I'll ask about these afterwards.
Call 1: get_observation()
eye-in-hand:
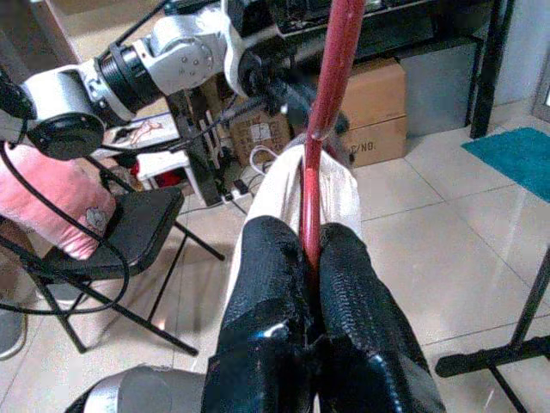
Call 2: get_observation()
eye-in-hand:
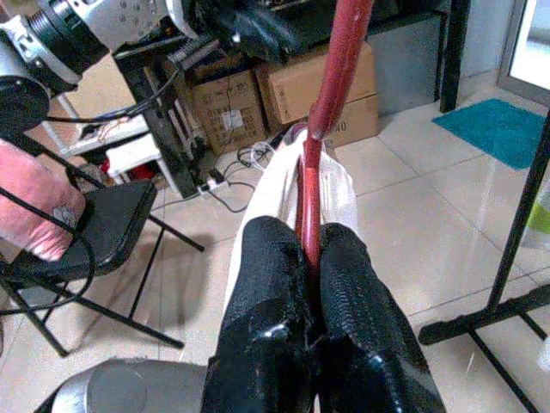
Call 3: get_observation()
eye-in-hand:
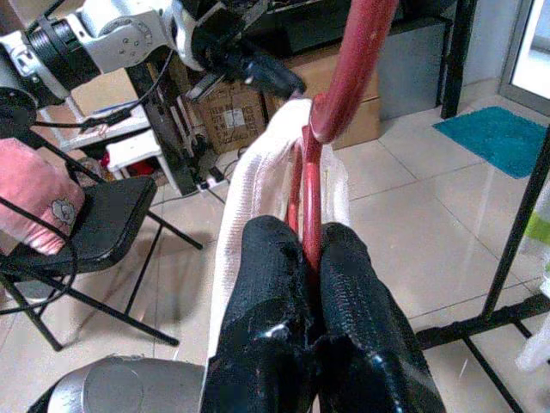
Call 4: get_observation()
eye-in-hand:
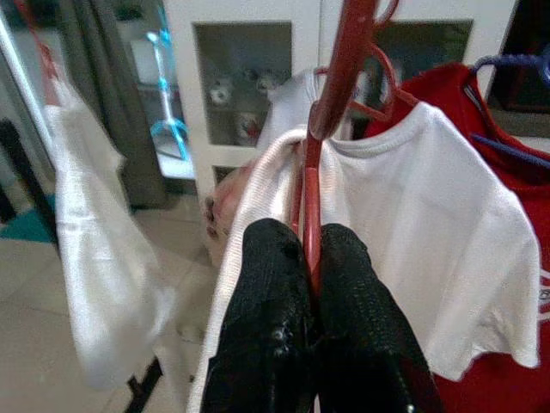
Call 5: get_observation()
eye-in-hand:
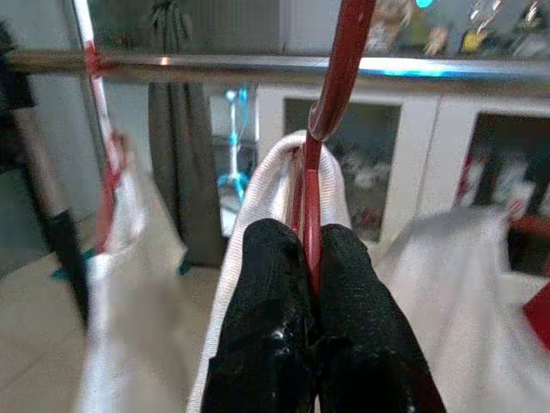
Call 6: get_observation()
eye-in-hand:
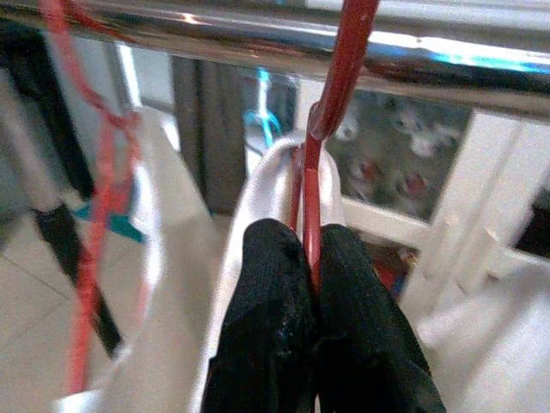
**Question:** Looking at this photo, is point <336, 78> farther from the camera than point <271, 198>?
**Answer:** No

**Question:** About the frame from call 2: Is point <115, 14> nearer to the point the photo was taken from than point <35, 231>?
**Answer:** Yes

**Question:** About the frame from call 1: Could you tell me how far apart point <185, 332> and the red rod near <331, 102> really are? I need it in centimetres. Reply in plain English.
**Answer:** roughly 112.3 centimeters

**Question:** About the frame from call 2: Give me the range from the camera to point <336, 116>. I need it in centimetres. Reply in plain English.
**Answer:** Roughly 9.0 centimeters.

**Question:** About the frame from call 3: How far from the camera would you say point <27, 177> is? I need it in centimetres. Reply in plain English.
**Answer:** It's about 88.3 centimeters away.

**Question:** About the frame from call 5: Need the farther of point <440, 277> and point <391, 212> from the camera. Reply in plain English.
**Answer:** Point <391, 212> sits farther back.

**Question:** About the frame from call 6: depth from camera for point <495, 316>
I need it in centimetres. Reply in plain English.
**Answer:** Estimated at 24.2 centimeters.

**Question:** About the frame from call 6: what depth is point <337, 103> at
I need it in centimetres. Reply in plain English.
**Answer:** 7.8 centimeters, roughly.

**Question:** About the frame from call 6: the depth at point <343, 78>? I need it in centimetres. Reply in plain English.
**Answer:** Close to 7.1 centimeters.

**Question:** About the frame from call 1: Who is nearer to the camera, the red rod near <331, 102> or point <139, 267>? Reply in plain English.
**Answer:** The red rod near <331, 102>.

